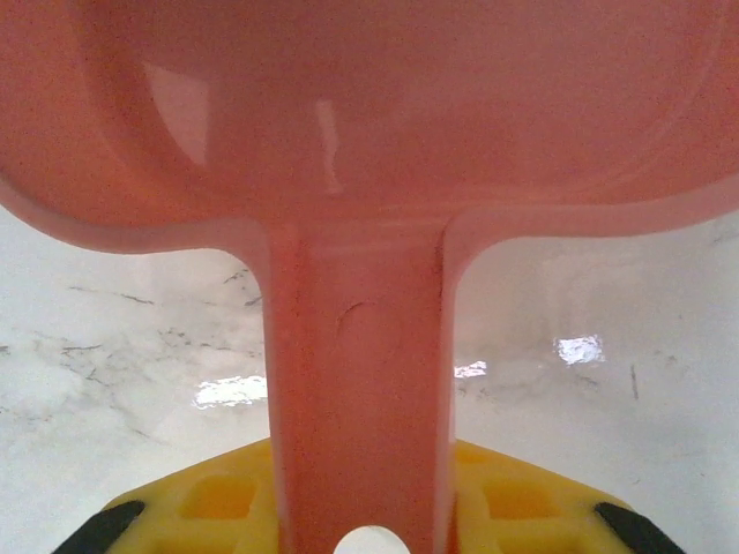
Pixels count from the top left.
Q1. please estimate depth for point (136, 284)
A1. Roughly 12.4 cm

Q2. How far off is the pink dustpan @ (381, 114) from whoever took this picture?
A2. Roughly 10.0 cm

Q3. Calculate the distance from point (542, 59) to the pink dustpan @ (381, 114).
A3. Roughly 3.5 cm

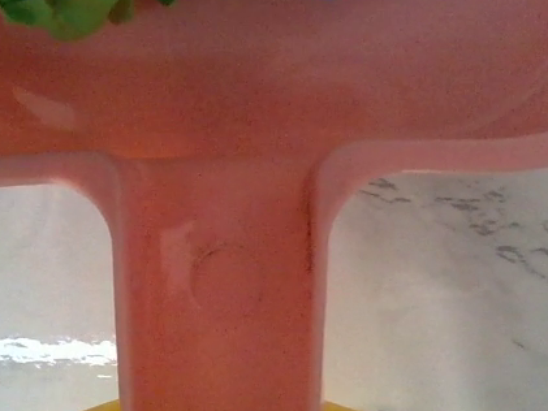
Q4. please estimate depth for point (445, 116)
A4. Roughly 9.8 cm

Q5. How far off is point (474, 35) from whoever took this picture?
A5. Roughly 9.8 cm

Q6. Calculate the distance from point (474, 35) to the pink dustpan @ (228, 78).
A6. Roughly 4.6 cm

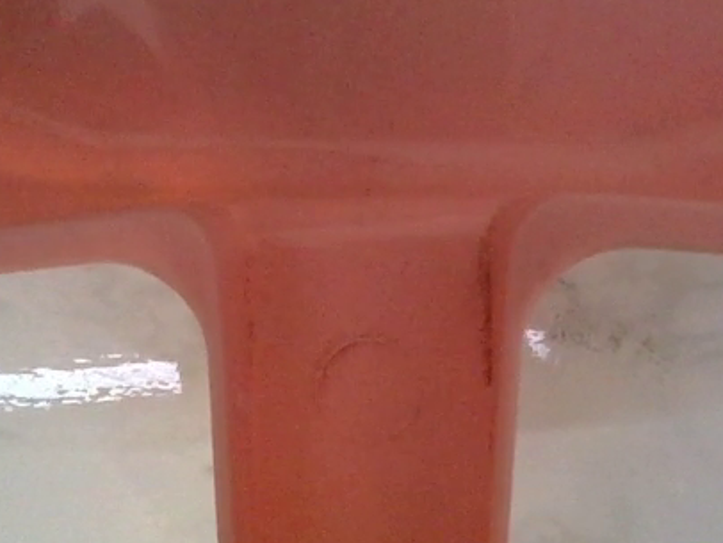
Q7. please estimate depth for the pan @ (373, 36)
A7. Roughly 8.9 cm

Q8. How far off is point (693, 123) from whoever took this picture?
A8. Roughly 9.6 cm

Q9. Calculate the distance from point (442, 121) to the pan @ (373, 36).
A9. Roughly 1.4 cm

